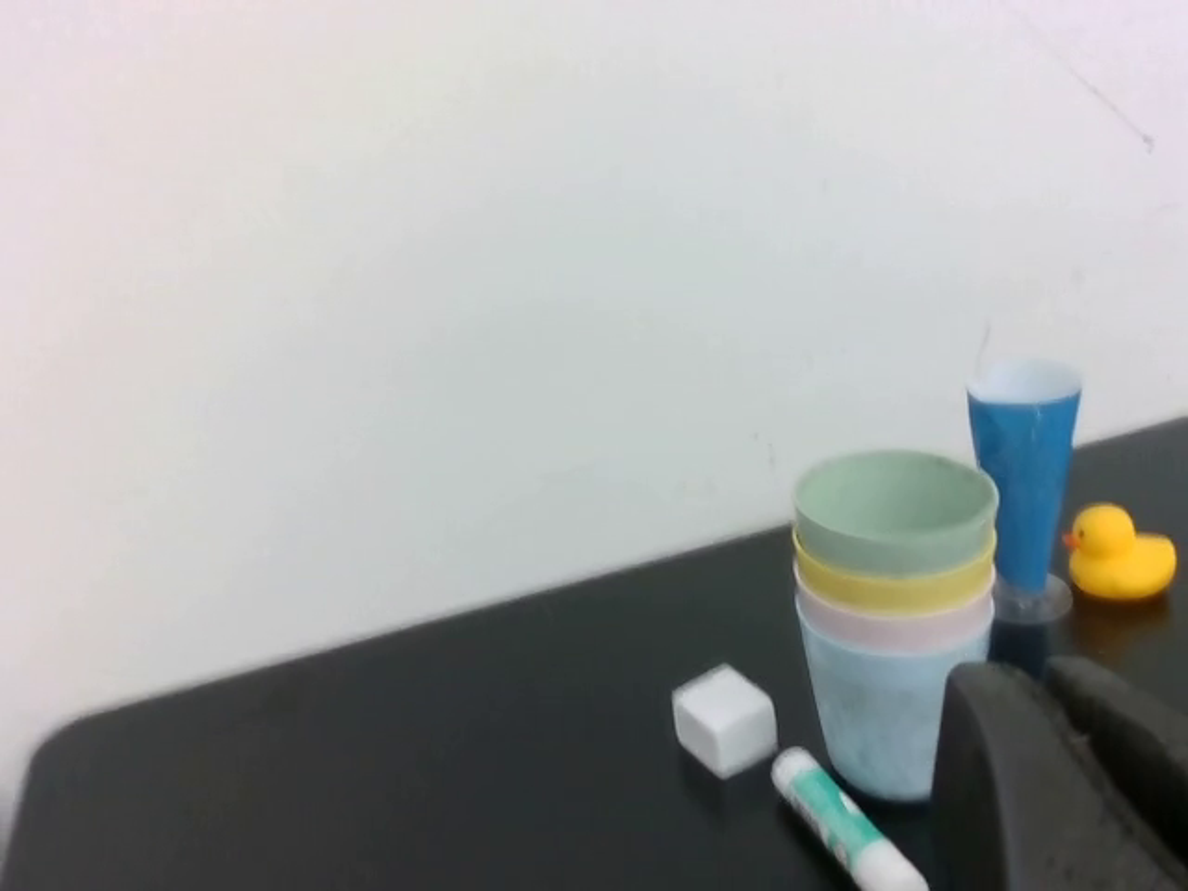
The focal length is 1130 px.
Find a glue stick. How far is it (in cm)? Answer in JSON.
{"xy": [847, 819], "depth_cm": 46.1}
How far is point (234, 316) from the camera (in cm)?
58.9
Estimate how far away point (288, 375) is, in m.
0.609
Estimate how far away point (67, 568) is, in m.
0.609
